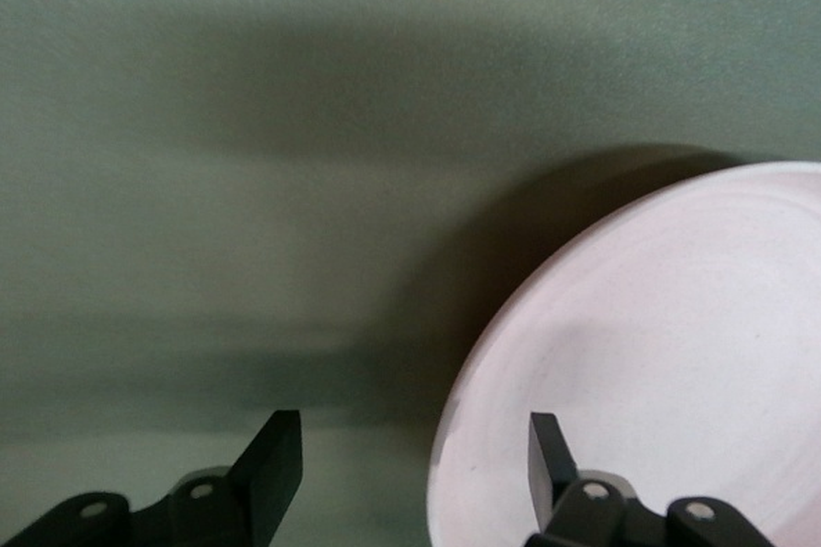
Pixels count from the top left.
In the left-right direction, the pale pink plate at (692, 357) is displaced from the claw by 4.0 inches to the right.
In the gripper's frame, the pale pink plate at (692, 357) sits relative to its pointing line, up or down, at 0.8 inches up.
